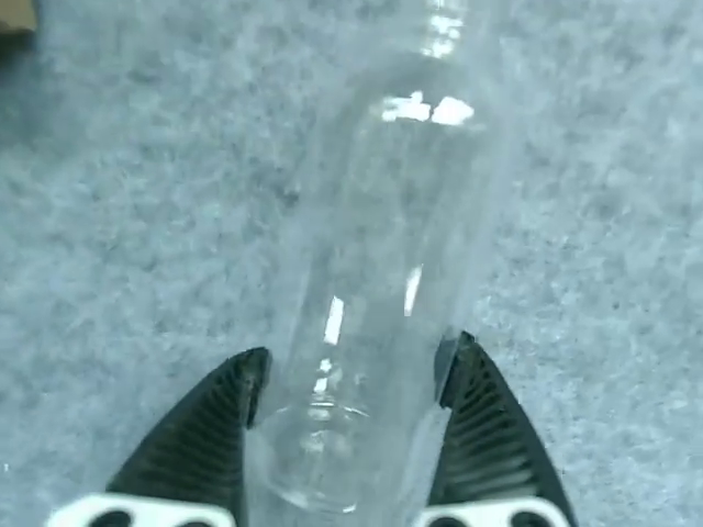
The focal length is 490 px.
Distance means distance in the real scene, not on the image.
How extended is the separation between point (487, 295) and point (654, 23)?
7.4cm

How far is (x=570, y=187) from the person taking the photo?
0.123 meters

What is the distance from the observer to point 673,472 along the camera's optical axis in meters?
0.151

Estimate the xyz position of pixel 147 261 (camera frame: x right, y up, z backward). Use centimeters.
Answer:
(-5.5, 0.1, -12.5)

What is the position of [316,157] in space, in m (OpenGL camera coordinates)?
(-0.011, 0.026, -0.119)

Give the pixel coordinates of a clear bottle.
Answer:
[385, 220]

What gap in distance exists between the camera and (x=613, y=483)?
151 mm

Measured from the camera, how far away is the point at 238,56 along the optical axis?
4.40 inches

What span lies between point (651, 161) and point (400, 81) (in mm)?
65

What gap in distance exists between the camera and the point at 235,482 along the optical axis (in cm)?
8.5

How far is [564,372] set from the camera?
13.9 centimetres

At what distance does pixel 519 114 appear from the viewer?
11.8 cm

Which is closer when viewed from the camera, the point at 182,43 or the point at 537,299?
the point at 182,43

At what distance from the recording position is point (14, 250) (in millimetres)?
123

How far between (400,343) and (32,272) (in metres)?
0.095

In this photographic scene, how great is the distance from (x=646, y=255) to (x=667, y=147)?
1.08 inches
